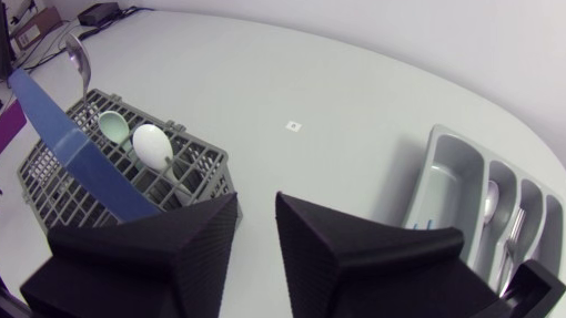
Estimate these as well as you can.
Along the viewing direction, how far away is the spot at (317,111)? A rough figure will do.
37 cm
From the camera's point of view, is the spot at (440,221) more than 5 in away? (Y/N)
Y
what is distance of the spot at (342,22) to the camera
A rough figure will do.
46 cm
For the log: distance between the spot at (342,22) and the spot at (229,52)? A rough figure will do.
25 cm
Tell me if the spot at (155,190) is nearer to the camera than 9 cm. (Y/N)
N
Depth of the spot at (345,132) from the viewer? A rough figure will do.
34 cm
